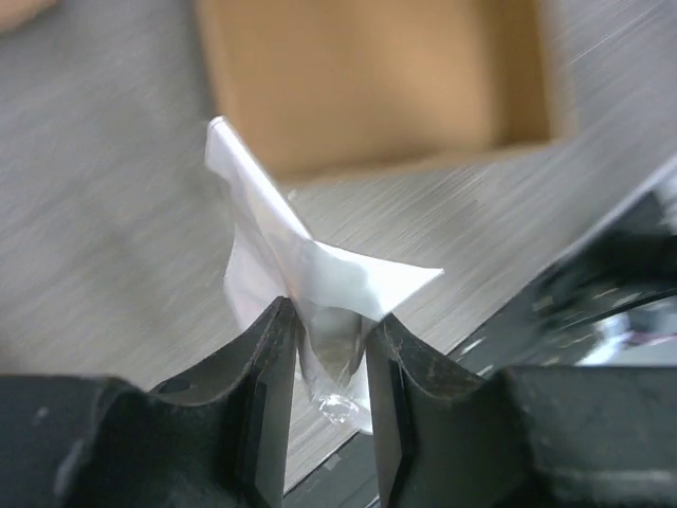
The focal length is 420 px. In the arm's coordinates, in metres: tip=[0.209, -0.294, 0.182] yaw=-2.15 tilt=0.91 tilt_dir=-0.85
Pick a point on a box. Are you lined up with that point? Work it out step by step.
Box: pixel (342, 89)
Spot straight below the gripper: (330, 307)
Offset right in the picture ≈ 0.065 m
Offset up in the picture ≈ 0.146 m
Picture right, in the arm's axes = (cos(yaw), sin(yaw)) = (cos(-2.15), sin(-2.15)) = (-0.547, -0.837)
Picture up, in the arm's axes = (-sin(yaw), cos(yaw)) = (0.837, -0.547)
Move = offset right × picture right + offset up × picture up = 0.065 × (-0.547, -0.837) + 0.146 × (0.837, -0.547) = (0.087, -0.134) m
Goal = tip + move = (0.209, -0.294) + (0.087, -0.134) = (0.296, -0.428) m
Distance to move = √(0.087² + (-0.134)²) = 0.160 m
Lined up (within 0.02 m)? 0.160 ≥ 0.02, so no
